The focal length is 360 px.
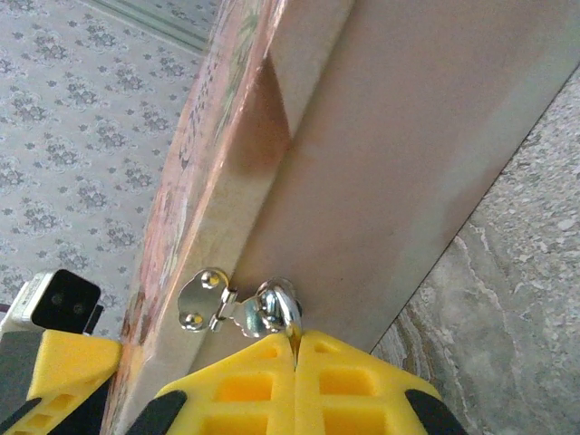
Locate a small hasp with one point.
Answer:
[201,301]

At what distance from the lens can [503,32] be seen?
0.302 feet

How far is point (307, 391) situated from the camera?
0.064 metres

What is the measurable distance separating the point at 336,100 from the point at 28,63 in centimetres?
72.8

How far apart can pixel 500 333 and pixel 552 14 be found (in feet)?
0.289

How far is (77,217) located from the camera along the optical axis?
626 millimetres

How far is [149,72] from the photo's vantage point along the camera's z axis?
0.683 m

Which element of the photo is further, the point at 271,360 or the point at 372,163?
the point at 372,163

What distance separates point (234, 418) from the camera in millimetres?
59

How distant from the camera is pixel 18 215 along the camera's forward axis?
589mm

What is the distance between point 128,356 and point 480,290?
0.475ft

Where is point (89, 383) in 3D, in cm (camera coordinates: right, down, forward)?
(-10.1, 8.3, 17.6)

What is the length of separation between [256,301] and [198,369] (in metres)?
0.039

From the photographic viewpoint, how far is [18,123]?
1.941ft

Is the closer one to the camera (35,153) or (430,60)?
(430,60)

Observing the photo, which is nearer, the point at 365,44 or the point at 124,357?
the point at 365,44

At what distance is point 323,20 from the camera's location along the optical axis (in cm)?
7.6

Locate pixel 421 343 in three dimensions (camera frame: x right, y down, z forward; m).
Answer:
(0.046, 0.044, 0.124)
